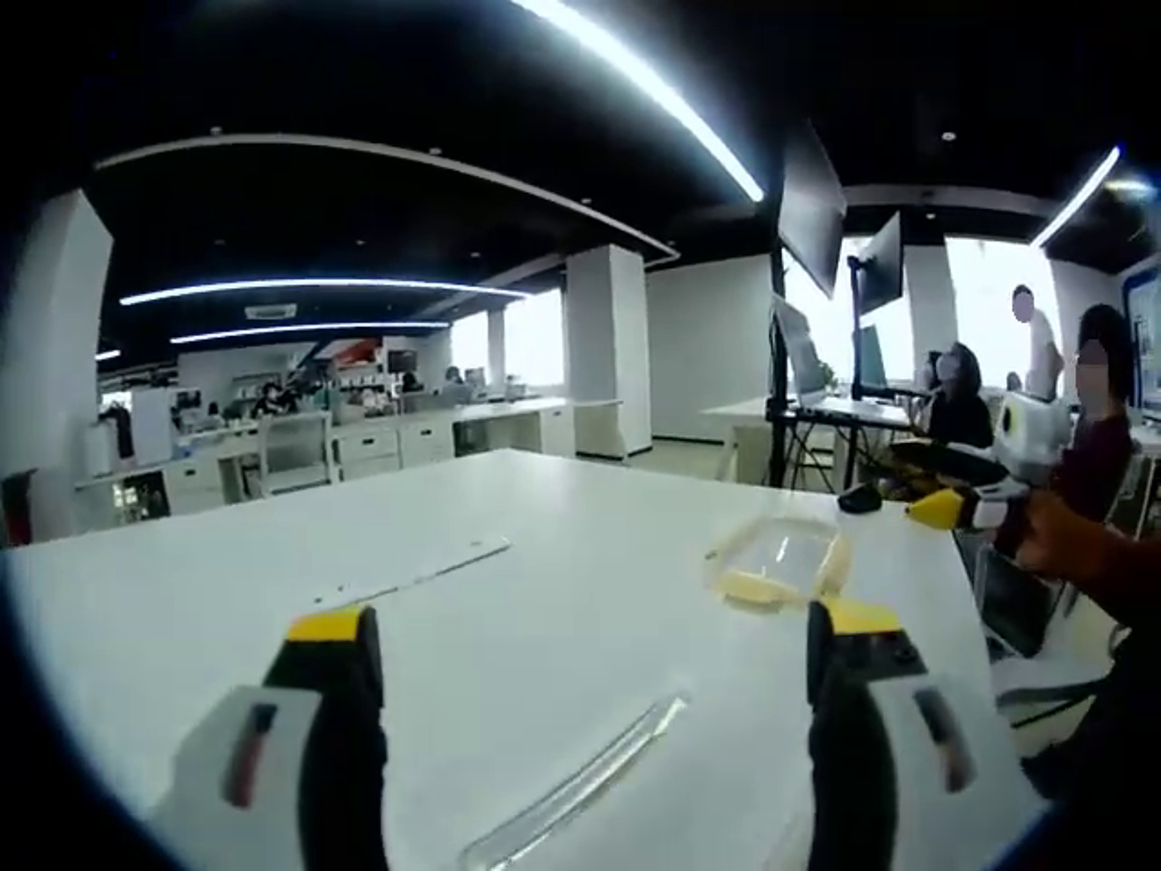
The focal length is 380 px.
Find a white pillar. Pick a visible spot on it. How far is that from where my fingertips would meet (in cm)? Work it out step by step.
Where the fingertips would meet: at (580, 580), depth ≈ 12.4 cm
White pillar: at (606, 327), depth ≈ 446.2 cm
Ahead = object depth - fingertip depth = 446.2 - 12.4 = 433.8 cm
Right of the fingertips ≈ 22.5 cm
Down from the fingertips ≈ -131.8 cm
Total distance = √(ahead² + right² + down²) = √(433.8² + 22.5² + (-131.8)²) = 453.9 cm
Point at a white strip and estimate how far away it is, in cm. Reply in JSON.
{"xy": [356, 325], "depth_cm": 536.1}
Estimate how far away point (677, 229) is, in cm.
414.1
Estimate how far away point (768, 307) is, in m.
4.457
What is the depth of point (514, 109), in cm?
179.4
